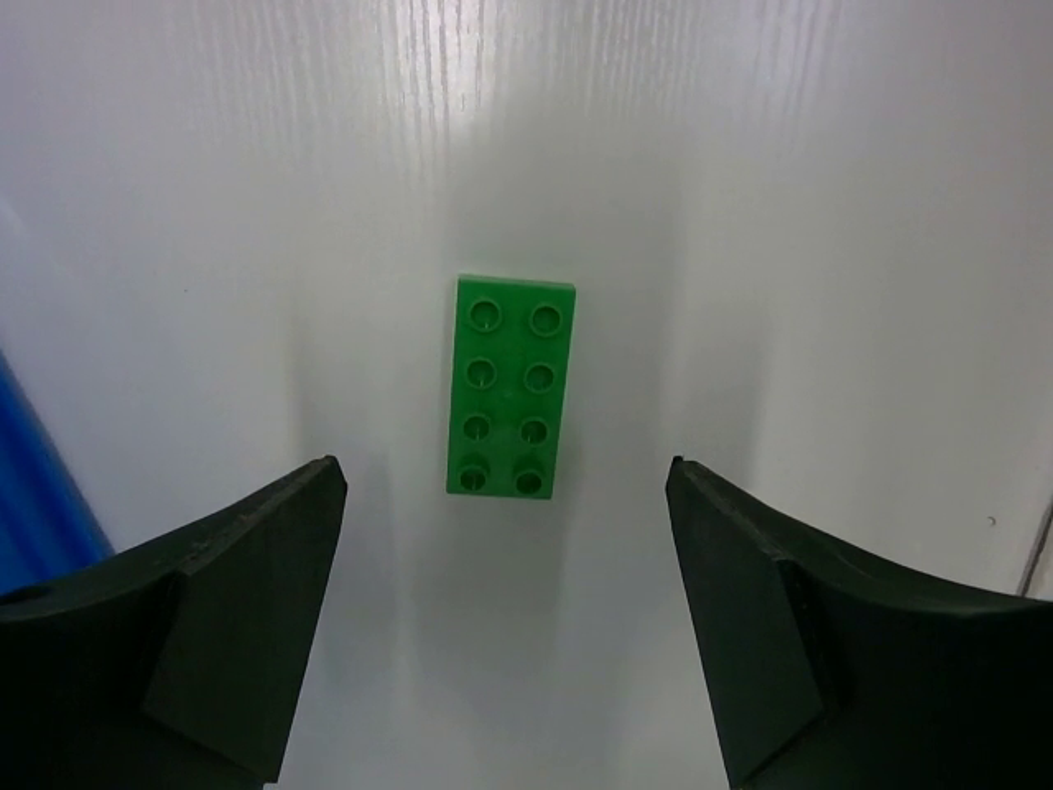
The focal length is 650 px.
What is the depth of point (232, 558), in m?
0.096
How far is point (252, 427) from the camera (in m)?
0.187
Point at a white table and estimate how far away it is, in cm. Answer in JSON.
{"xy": [790, 198], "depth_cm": 17.2}
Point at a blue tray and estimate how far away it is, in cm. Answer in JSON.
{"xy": [30, 494], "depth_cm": 18.4}
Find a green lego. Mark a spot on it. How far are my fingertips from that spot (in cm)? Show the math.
Where the fingertips would meet: pixel (503, 476), depth ~ 14.9 cm
Green lego: pixel (512, 387), depth ~ 17.6 cm
Ahead = object depth - fingertip depth = 17.6 - 14.9 = 2.7 cm
Right of the fingertips ~ 0.1 cm
Down from the fingertips ~ -2.1 cm
Distance = sqrt(ahead**2 + right**2 + down**2) = sqrt(2.7**2 + 0.1**2 + (-2.1)**2) = 3.4 cm
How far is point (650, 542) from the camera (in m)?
0.207
